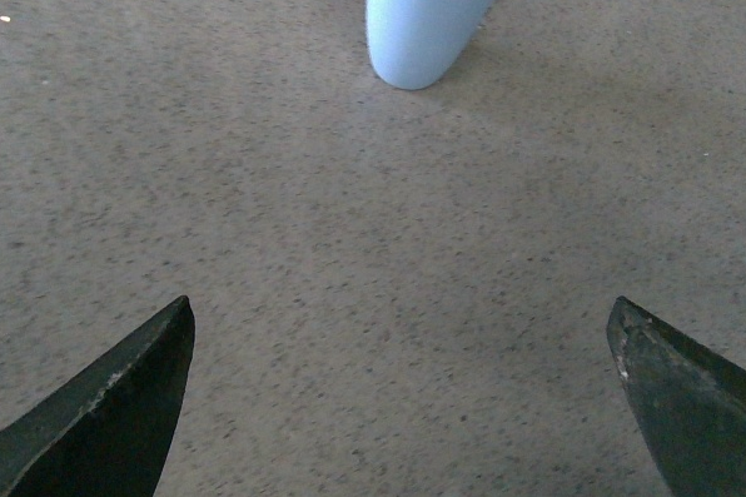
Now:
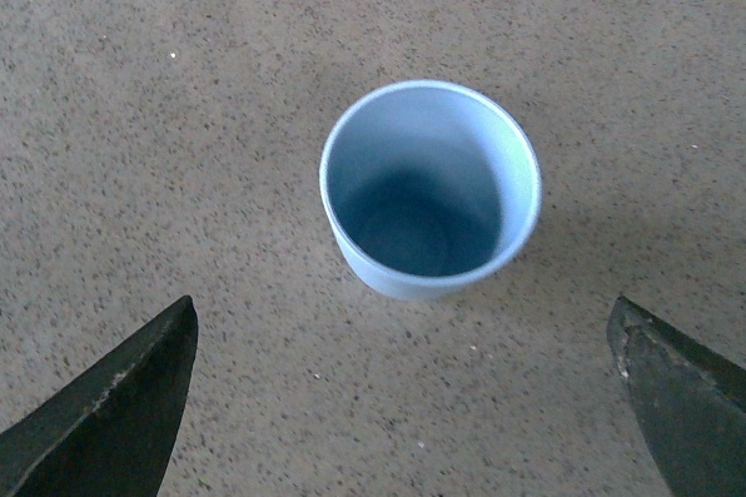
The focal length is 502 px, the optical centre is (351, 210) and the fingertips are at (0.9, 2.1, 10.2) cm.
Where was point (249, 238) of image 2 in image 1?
[290, 39]
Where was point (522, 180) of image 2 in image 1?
out of view
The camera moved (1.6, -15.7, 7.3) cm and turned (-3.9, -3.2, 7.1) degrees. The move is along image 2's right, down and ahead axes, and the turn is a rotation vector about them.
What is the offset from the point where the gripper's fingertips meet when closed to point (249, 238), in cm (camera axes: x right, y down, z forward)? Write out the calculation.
Match in image 1: (290, 39)
Lens distortion: small
With the camera's turn undone = (290, 39) rotated by (3.9, 3.2, -7.1) degrees = (294, 9)
Parallax in y = 9 - 238 = -229 px
Pixels from centre = 9 - 210 = -201 px
Depth = (focal length * move down - pixels from centre * move ahead) / parallax = (502 * (-15.7) - (-201) * 7.3) / (-229) = (-7881.4 - (-1467.3)) / (-229) = -6414.1 / (-229) = 28.0 cm
Right of the camera = (x - centre x) * depth / focal length = (249 - 351) * 28.0 / 502 = -5.7 cm
Down from the camera = (y - centre y) * depth / focal length = (238 - 210) * 28.0 / 502 = 1.6 cm
From the fingertips = (right, down, depth) - fingertips = (-5.7, 1.6, 28.0) - (0.9, 2.1, 10.2) = (-6.6, -0.5, 17.8) cm
Between the fingers? no
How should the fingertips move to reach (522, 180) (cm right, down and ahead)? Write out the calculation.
Match in image 1: out of view, so can't triangulate
Estimated depth ≈ 18.7 cm
Right of the camera = (x - centre x) * depth / focal length = (522 - 351) * 18.7 / 502 = 6.4 cm
Down from the camera = (y - centre y) * depth / focal length = (180 - 210) * 18.7 / 502 = -1.1 cm
From the fingertips = (right, down, depth) - fingertips = (6.4, -1.1, 18.7) - (0.9, 2.1, 10.2) = (5.5, -3.2, 8.5) cm
Between the fingers? no
